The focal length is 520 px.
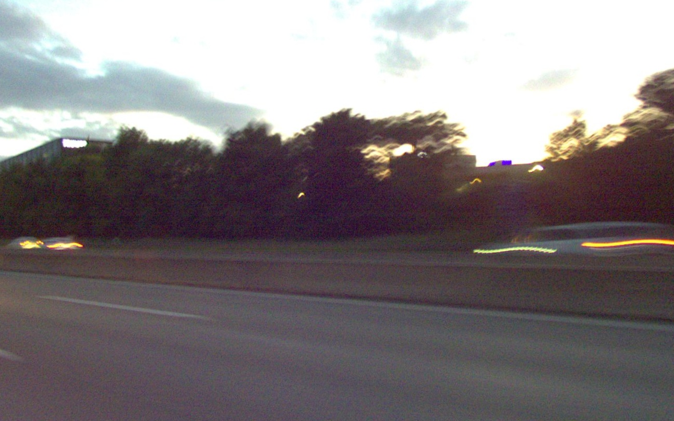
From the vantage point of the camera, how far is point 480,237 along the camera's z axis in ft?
114

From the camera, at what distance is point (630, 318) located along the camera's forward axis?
9.22 metres

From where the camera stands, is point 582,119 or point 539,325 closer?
point 539,325

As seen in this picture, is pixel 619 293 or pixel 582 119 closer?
pixel 619 293

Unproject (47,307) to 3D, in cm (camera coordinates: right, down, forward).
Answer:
(-647, 211, 1097)

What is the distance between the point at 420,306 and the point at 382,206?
31.7m

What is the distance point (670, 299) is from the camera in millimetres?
9060

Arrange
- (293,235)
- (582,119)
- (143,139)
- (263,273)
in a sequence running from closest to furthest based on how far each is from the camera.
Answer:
1. (263,273)
2. (293,235)
3. (582,119)
4. (143,139)

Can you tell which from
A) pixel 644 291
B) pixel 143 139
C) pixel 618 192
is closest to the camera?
pixel 644 291

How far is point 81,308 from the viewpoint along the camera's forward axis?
427 inches

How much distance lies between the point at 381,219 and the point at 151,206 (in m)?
32.3

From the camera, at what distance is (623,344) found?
708cm

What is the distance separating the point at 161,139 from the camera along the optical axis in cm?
6309

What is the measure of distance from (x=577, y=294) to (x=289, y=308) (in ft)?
17.7

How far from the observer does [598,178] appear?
113ft

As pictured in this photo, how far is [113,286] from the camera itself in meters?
16.0

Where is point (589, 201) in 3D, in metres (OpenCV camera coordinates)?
(15.40, -0.49, 33.97)

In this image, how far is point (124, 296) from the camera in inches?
518

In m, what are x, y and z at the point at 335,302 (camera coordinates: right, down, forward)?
(-0.06, 2.01, 11.62)

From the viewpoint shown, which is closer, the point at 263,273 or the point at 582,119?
the point at 263,273

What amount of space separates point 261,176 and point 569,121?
33.7 meters

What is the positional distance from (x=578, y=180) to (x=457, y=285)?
2795cm

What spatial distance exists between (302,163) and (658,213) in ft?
84.5
